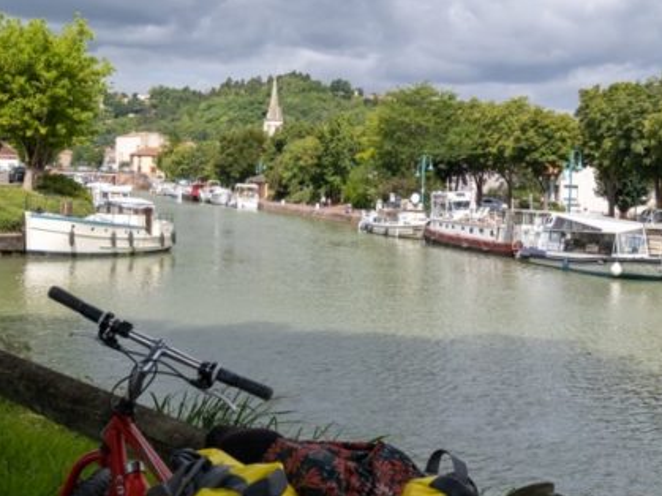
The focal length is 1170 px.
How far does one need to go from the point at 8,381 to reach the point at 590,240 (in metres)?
41.6

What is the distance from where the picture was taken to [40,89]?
5573 cm

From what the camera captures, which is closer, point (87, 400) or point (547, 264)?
point (87, 400)

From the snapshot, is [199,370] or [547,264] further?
[547,264]

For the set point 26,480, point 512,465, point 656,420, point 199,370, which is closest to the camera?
point 199,370

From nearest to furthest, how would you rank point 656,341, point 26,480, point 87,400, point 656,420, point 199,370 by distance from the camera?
point 199,370, point 87,400, point 26,480, point 656,420, point 656,341

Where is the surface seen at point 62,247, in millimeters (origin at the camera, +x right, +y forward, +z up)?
(-9138, 41860, 0)

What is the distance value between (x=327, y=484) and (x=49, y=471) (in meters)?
3.91

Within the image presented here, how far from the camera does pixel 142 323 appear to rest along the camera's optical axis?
24553 mm

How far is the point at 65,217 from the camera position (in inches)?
1672

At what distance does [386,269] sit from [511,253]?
11699mm

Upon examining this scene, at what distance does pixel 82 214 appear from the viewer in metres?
50.3

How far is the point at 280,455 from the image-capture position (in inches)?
94.6

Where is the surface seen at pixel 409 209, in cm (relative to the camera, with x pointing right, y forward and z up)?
(515, 7561, 248)

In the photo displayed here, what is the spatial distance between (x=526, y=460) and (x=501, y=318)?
1530cm

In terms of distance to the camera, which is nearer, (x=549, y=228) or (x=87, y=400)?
(x=87, y=400)

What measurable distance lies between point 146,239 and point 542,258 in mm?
15644

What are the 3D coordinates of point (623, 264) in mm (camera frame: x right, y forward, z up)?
(10381, 40772, -584)

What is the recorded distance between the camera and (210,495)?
82.9 inches

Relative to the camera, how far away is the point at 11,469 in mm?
5768

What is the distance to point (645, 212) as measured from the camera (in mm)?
71757

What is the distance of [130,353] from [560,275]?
40966 millimetres

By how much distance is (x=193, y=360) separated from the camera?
3.18m
